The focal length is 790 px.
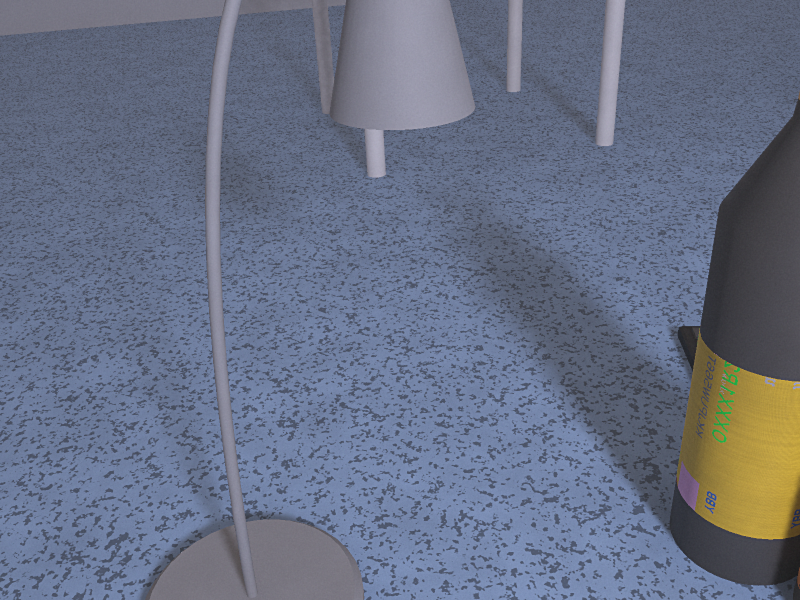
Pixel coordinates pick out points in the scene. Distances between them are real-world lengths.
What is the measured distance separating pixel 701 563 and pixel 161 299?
24.00 inches

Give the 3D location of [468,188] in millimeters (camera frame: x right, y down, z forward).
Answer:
(98, -159, 1131)

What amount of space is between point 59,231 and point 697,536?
2.904 ft

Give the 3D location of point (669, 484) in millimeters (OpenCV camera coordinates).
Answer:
(198, 136, 582)

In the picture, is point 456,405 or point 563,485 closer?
point 563,485

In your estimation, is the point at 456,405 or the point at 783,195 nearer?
the point at 783,195

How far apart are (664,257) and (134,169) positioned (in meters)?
0.833

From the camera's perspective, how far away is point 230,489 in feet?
1.462

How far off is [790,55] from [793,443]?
159.7 cm

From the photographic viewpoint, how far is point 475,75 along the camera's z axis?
1732 millimetres

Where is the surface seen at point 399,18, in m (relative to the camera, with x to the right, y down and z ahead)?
(0.000, -0.142, 0.399)

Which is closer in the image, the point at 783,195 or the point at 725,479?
the point at 783,195

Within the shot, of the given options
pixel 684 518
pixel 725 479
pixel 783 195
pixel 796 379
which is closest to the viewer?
pixel 783 195

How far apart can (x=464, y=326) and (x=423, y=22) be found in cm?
42.9

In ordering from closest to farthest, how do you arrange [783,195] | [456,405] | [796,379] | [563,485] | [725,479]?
[783,195]
[796,379]
[725,479]
[563,485]
[456,405]

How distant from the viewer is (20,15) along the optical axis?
248.2cm

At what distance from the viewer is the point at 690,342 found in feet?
2.372

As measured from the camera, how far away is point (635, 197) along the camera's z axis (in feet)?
3.519

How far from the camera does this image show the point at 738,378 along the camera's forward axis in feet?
1.447

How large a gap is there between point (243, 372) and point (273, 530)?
0.757 feet

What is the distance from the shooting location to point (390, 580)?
1.690ft

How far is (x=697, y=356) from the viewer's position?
47.6cm

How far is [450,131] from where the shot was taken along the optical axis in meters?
1.377
